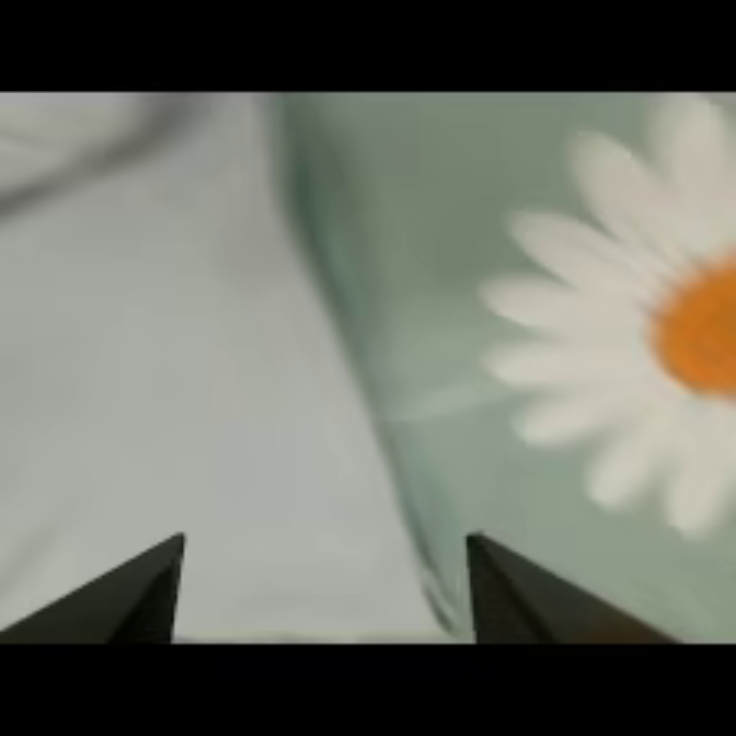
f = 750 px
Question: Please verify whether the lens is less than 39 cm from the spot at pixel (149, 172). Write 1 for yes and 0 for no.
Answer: 1

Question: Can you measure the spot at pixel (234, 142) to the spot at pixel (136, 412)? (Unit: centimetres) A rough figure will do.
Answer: About 11 cm.

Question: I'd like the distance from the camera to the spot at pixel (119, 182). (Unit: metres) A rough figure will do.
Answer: About 0.24 m.

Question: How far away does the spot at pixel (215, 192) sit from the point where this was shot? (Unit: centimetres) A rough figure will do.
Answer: About 22 cm.

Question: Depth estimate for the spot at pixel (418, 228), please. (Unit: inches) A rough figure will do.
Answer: About 8 in.

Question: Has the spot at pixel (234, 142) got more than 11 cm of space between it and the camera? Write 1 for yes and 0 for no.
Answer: 1

